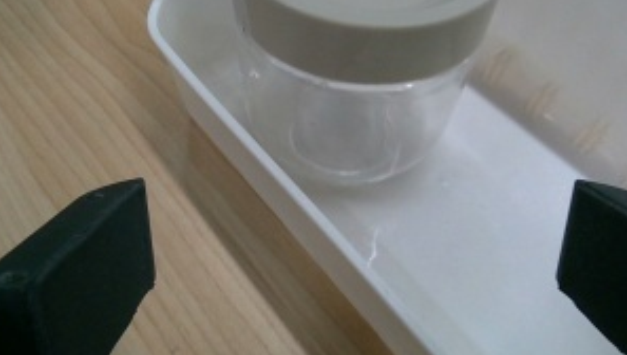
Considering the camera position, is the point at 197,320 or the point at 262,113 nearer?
the point at 197,320

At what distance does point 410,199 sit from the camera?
0.183 m

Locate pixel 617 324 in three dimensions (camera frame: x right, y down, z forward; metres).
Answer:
(0.054, 0.026, 0.080)

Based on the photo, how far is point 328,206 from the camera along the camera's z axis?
0.179 metres

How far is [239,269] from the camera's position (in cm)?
16.7

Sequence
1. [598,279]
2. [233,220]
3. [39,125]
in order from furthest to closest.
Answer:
[39,125] > [233,220] > [598,279]

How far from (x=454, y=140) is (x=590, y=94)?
5.6 centimetres

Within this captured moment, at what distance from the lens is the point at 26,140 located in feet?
0.639

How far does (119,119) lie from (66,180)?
0.116 ft

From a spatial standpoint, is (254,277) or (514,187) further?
(514,187)

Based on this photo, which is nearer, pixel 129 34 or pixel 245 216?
pixel 245 216

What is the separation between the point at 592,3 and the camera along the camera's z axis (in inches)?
6.72

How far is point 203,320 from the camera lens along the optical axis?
0.514 feet

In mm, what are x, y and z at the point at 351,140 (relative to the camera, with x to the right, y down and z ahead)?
(14, -13, 164)

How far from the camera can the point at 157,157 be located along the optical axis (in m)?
0.192

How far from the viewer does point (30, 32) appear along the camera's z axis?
231 mm

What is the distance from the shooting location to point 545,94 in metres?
0.199

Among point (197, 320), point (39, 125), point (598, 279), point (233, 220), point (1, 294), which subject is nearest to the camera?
point (1, 294)

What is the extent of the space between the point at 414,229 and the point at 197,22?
12.3cm

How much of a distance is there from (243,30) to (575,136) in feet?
0.489

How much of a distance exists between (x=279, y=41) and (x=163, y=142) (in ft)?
0.321

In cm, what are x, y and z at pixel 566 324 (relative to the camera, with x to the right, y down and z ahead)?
(8.8, 5.1, 15.9)

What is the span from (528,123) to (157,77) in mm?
173
